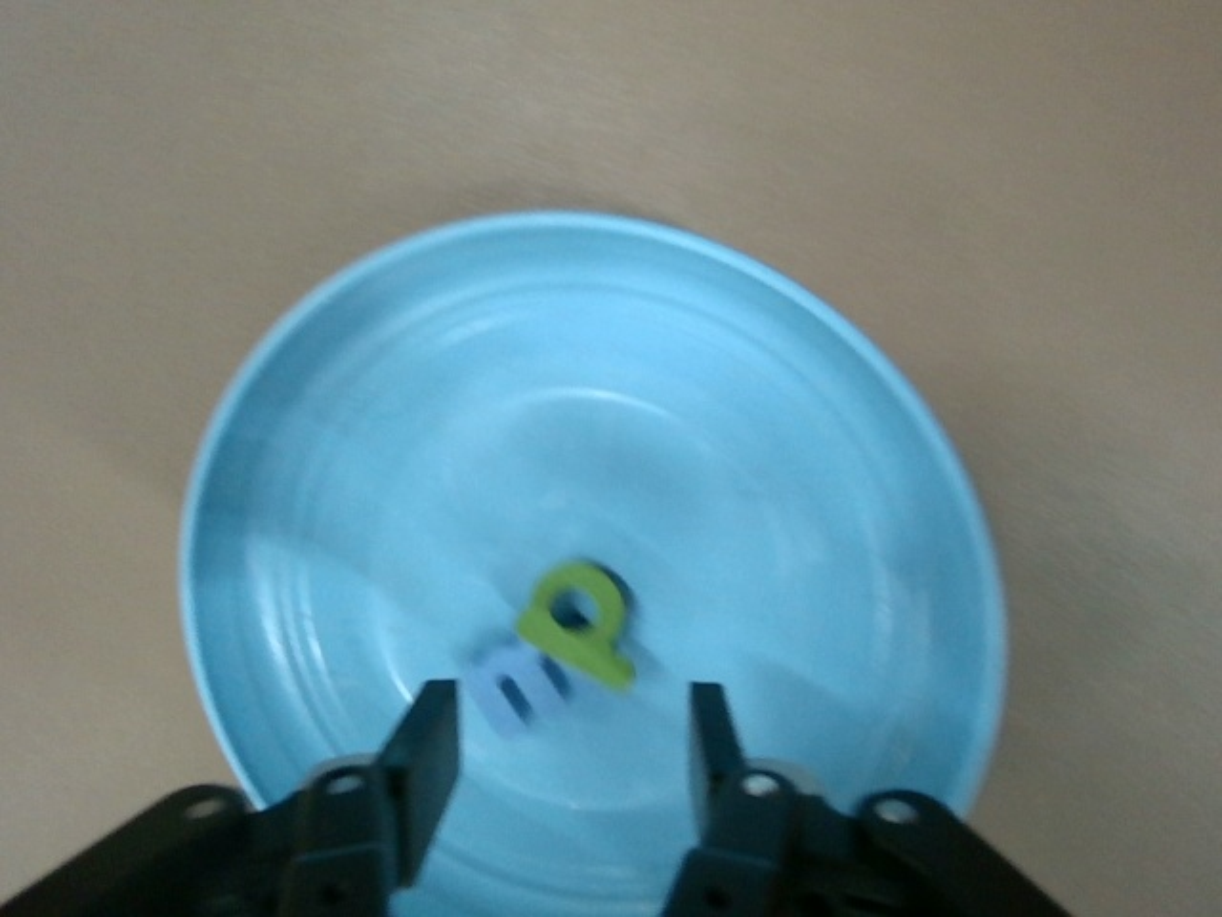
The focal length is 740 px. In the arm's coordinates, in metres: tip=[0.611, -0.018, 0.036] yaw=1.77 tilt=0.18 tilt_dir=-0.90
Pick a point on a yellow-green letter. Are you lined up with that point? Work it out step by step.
Yellow-green letter: pixel (579, 623)
Going straight down, the gripper lands at: (599, 676)
Gap right in the picture ~ -0.004 m
Gap up in the picture ~ 0.015 m
Picture right, in the arm's axes = (cos(yaw), sin(yaw)) = (cos(1.77), sin(1.77)) = (-0.198, 0.980)
Picture up, in the arm's axes = (-sin(yaw), cos(yaw)) = (-0.980, -0.198)
Move = gap right * picture right + gap up * picture up = -0.004 * (-0.198, 0.980) + 0.015 * (-0.980, -0.198) = (-0.014, -0.007) m
Goal = tip + move = (0.611, -0.018) + (-0.014, -0.007) = (0.597, -0.025) m
Length of the move = sqrt((-0.014)**2 + (-0.007)**2) = 0.016 m
Lined up (within 0.02 m)? 0.016 < 0.02, so yes
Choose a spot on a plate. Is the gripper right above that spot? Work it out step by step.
Plate: pixel (766, 461)
Going straight down, the gripper lands at: (599, 676)
Gap right in the picture ~ 0.043 m
Gap up in the picture ~ 0.060 m
Picture right, in the arm's axes = (cos(yaw), sin(yaw)) = (cos(1.77), sin(1.77)) = (-0.198, 0.980)
Picture up, in the arm's axes = (-sin(yaw), cos(yaw)) = (-0.980, -0.198)
Move = gap right * picture right + gap up * picture up = 0.043 * (-0.198, 0.980) + 0.060 * (-0.980, -0.198) = (-0.067, 0.030) m
Goal = tip + move = (0.611, -0.018) + (-0.067, 0.030) = (0.544, 0.012) m
Length of the move = sqrt((-0.067)**2 + 0.030**2) = 0.073 m
Lined up (within 0.02 m)? 0.073 >= 0.02, so no
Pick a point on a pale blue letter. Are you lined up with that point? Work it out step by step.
Pale blue letter: pixel (510, 690)
Going straight down, the gripper lands at: (599, 676)
Gap right in the picture ~ -0.025 m
Gap up in the picture ~ -0.006 m
Picture right, in the arm's axes = (cos(yaw), sin(yaw)) = (cos(1.77), sin(1.77)) = (-0.198, 0.980)
Picture up, in the arm's axes = (-sin(yaw), cos(yaw)) = (-0.980, -0.198)
Move = gap right * picture right + gap up * picture up = -0.025 * (-0.198, 0.980) + (-0.006) * (-0.980, -0.198) = (0.011, -0.023) m
Goal = tip + move = (0.611, -0.018) + (0.011, -0.023) = (0.622, -0.041) m
Length of the move = sqrt(0.011**2 + (-0.023)**2) = 0.025 m
Lined up (within 0.02 m)? 0.025 >= 0.02, so no
